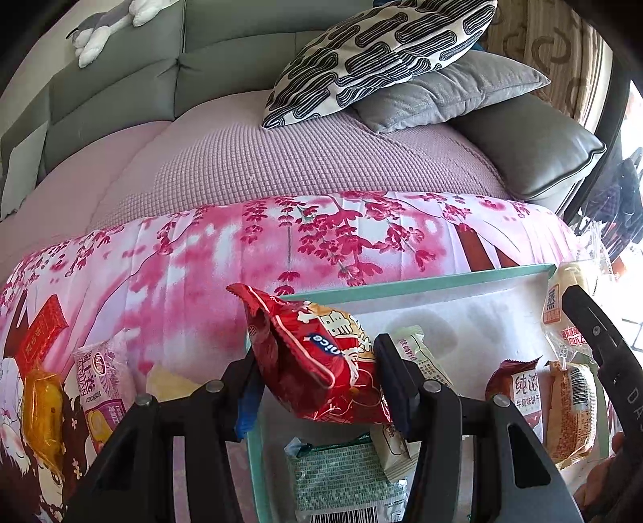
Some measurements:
[INFO] depth gap the pink floral cloth @ column 201, row 258 vs the green-rimmed tray @ column 421, row 282: 0.039 m.
[INFO] estimated depth of the green-patterned packet @ column 345, row 479: 0.091 m.
[INFO] the surface at column 229, row 208 or the red snack bag @ column 318, row 362 farther away: The surface at column 229, row 208.
[INFO] the surface at column 242, row 199 camera distance: 0.264 m.
[INFO] the surface at column 270, row 317 distance from lens: 0.090 m.
[INFO] range to the surface at column 279, row 264: 0.197 m.
[INFO] the surface at column 300, row 244 vs the surface at column 324, row 327 closest: The surface at column 324, row 327.
[INFO] the surface at column 403, row 269 distance to camera: 0.196 m.
